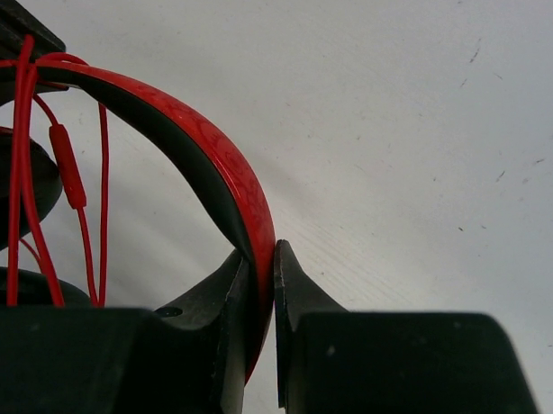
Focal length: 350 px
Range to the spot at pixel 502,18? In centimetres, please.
38.0 centimetres.

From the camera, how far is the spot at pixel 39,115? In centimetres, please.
34.9 centimetres.

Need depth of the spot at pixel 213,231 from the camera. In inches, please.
12.6 inches.

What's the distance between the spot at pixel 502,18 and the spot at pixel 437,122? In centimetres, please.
15.3 centimetres.

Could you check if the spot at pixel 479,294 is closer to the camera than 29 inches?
Yes.

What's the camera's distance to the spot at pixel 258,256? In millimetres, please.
116 millimetres.

